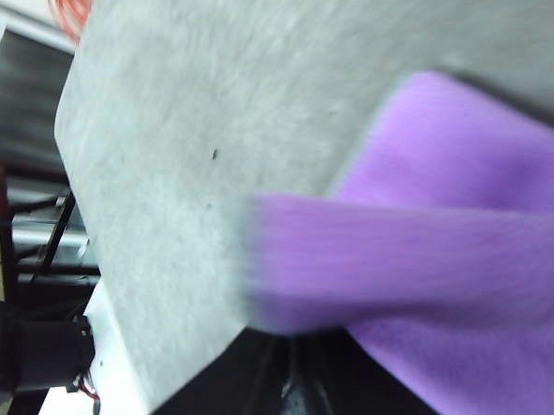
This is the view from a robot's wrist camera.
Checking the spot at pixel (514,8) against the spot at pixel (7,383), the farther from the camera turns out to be the spot at pixel (7,383).
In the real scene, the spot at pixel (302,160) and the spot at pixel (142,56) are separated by 290 millimeters, point to point.
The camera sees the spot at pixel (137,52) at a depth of 461 millimeters.
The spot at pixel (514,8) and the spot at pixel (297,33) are 130 millimeters apart.
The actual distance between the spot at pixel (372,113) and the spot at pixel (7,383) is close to 387 millimeters.
